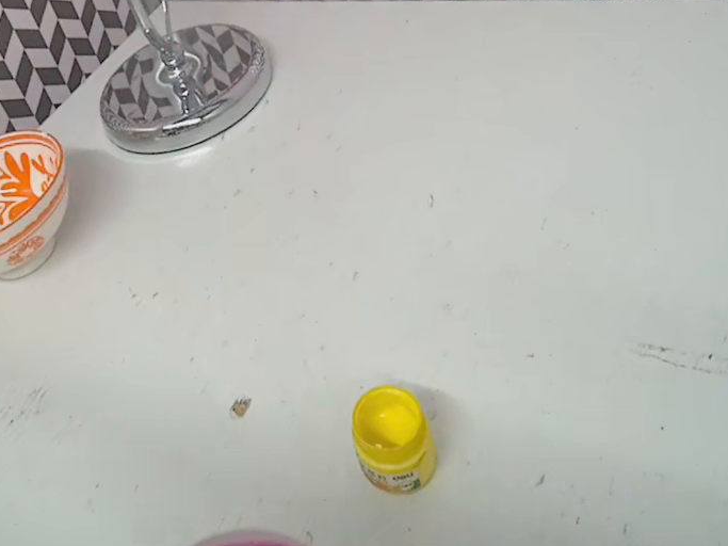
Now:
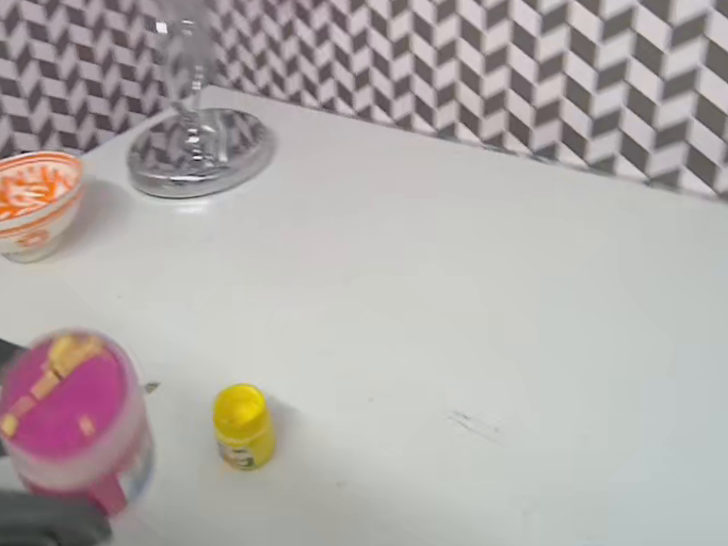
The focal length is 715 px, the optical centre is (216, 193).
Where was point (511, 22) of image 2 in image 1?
out of view
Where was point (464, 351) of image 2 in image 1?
[607, 256]
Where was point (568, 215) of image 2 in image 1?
[647, 53]
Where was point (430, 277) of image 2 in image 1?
[522, 171]
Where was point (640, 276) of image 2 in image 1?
out of view
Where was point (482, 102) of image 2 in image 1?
out of view
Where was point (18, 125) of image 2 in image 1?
out of view
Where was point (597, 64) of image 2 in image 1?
out of view
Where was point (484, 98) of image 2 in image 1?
out of view
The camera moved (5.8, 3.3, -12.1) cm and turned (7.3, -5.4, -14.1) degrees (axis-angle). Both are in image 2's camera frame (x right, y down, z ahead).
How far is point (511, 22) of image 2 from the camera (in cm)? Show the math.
Match in image 1: out of view, so can't triangulate
Depth by eye ≈ 60.1 cm
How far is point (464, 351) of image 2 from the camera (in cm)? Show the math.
Match in image 1: (607, 256)
Lens distortion: small, but non-square pixels can throw off triangulation
Depth by eye ≈ 46.3 cm
